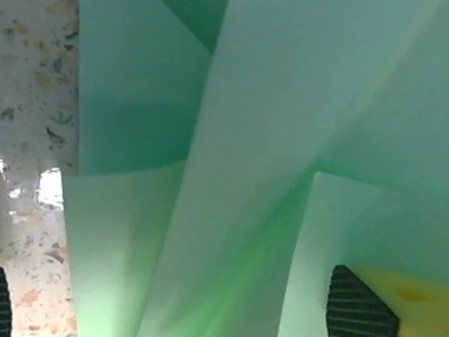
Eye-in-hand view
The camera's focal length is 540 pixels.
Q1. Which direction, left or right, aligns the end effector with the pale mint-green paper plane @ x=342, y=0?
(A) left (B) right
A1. B

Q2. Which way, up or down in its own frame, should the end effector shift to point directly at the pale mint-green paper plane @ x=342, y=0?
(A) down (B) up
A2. B

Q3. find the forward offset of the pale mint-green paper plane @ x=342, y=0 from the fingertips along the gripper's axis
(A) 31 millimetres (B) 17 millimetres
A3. B

